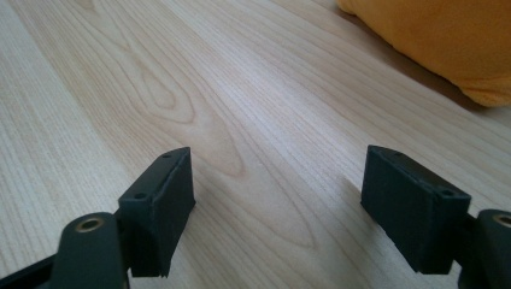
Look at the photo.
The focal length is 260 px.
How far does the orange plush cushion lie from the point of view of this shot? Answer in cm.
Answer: 10.5 centimetres
